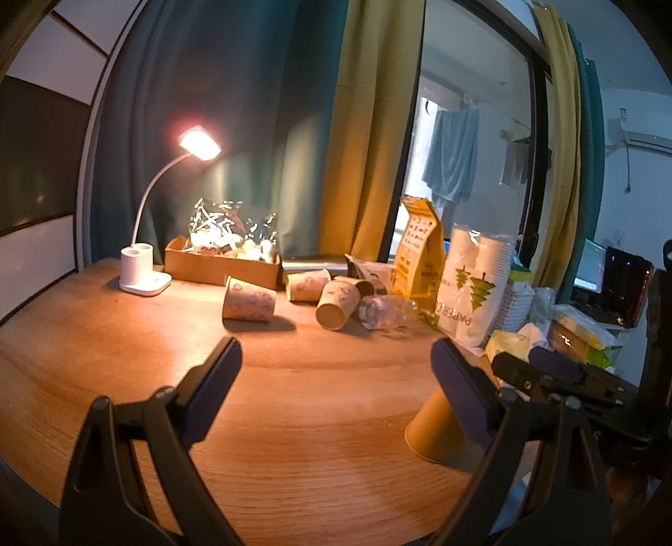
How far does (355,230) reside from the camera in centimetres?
65.0

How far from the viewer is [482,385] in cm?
7.7

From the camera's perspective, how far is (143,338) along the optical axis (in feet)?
0.918

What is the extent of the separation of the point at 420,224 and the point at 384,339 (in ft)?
0.977

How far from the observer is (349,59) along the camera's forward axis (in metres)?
0.439

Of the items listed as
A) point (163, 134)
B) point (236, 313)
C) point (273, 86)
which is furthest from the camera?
point (273, 86)

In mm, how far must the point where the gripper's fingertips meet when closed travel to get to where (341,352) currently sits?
265

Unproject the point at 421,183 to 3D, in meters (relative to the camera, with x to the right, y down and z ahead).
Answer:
(0.672, -0.676, 1.797)

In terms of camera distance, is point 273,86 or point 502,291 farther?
point 273,86

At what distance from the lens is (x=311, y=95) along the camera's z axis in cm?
46.8

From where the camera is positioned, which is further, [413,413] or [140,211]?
[140,211]

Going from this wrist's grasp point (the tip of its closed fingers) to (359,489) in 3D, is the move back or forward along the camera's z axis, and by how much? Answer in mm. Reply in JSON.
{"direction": "forward", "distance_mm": 31}

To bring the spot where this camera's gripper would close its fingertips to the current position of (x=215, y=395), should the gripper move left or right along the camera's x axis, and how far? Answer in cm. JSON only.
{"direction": "left", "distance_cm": 4.6}

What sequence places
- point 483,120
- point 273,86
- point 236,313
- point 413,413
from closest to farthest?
1. point 413,413
2. point 236,313
3. point 273,86
4. point 483,120

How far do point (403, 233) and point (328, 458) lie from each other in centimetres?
57.3

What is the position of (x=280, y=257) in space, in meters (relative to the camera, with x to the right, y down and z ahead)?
(-0.129, -0.037, 0.617)

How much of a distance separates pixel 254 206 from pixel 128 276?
35.4 cm

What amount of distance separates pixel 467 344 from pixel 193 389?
0.490 m

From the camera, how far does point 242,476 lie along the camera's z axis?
0.153 m

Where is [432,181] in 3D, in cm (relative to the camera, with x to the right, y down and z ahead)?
(71.4, -65.5, 167.6)

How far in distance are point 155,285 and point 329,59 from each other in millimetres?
597

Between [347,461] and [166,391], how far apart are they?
0.635ft

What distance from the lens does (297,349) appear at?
0.365 meters

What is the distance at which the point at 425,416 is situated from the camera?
0.678ft

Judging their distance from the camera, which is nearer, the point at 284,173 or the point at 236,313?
the point at 236,313

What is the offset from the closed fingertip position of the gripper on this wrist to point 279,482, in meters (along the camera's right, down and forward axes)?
(-0.044, 0.138, 0.026)

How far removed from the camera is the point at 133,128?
1.226 ft
